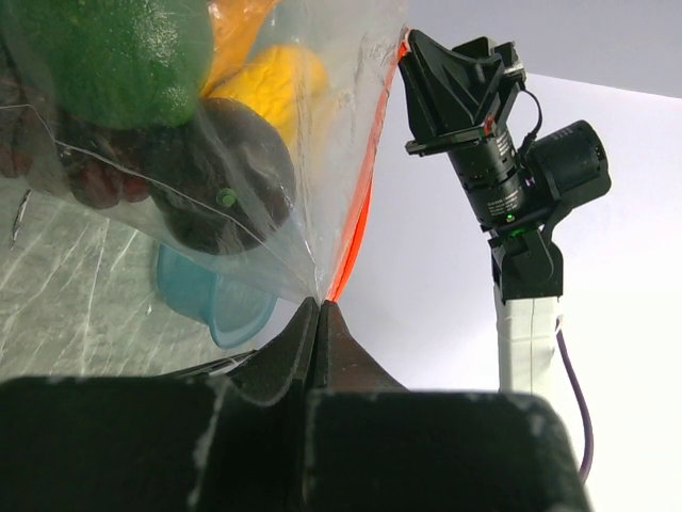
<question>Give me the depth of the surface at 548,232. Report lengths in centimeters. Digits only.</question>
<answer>39.0</answer>
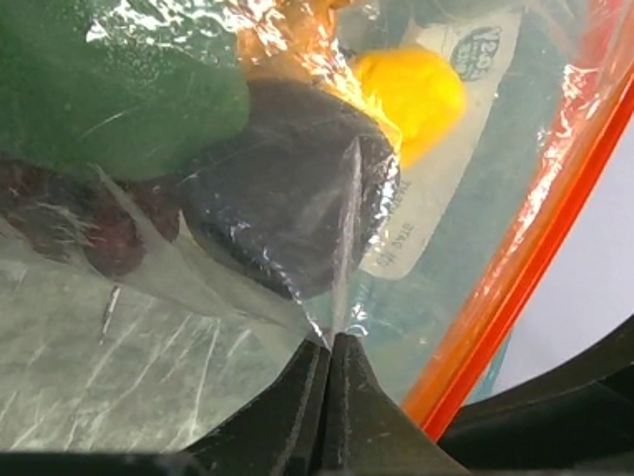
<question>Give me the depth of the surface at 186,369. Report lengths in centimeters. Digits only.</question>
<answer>39.0</answer>
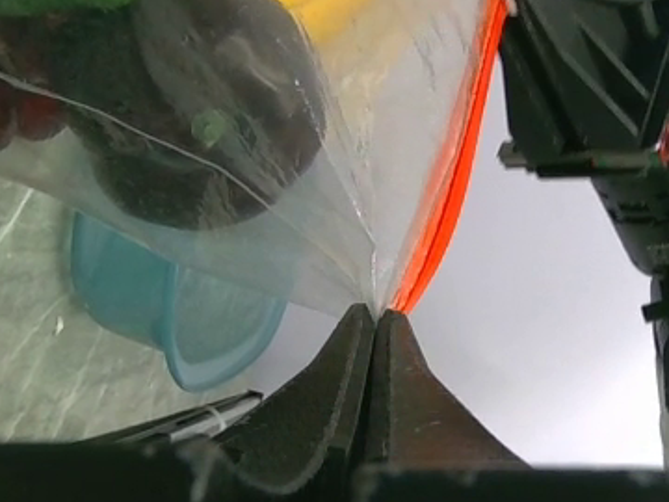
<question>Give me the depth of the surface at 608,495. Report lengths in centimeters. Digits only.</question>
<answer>3.2</answer>
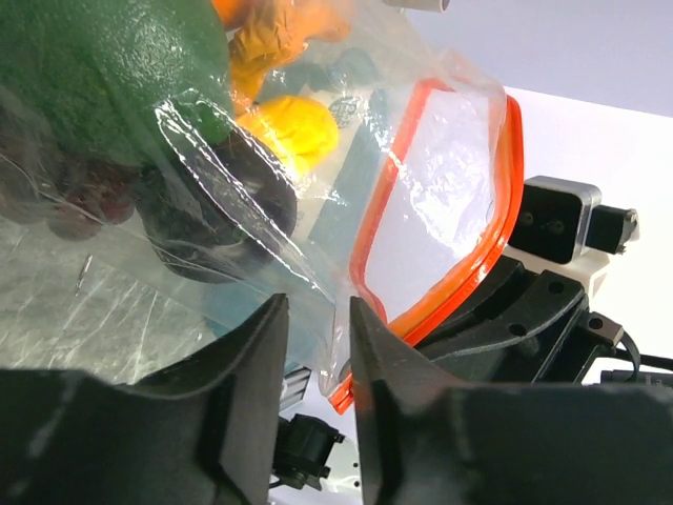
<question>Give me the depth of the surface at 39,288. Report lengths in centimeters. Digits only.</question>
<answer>25.2</answer>
